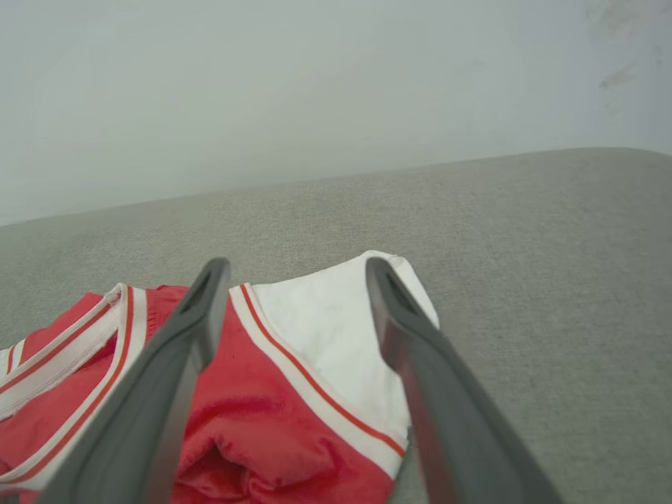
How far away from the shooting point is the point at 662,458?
16.8 cm

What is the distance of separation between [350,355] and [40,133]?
73.3cm

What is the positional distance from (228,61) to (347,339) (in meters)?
0.479

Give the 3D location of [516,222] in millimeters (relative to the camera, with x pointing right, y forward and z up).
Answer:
(152, 308, 26)

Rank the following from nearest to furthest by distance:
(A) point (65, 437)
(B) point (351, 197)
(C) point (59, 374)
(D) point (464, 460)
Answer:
(D) point (464, 460)
(A) point (65, 437)
(C) point (59, 374)
(B) point (351, 197)

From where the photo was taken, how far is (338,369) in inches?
8.27

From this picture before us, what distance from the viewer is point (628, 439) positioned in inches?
6.96

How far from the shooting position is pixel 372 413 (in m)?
0.185

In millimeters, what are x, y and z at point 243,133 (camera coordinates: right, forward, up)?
(-159, 572, 206)

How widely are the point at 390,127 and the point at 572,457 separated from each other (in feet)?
1.625

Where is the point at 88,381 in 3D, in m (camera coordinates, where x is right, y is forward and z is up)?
(-0.138, 0.173, -0.073)

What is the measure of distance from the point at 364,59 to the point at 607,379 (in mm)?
478

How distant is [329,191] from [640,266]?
0.278 meters

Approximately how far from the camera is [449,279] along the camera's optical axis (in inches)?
10.29

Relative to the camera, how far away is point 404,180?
1.315 feet

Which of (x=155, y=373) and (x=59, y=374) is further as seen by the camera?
(x=59, y=374)

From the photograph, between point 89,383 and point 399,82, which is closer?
point 89,383

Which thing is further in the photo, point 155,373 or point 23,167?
point 23,167

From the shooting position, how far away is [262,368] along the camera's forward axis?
0.203 m

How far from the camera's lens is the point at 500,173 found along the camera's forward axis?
0.383 metres

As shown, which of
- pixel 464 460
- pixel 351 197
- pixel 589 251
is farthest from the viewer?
pixel 351 197

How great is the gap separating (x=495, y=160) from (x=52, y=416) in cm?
46.2

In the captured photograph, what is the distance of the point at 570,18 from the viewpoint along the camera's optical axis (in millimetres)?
470
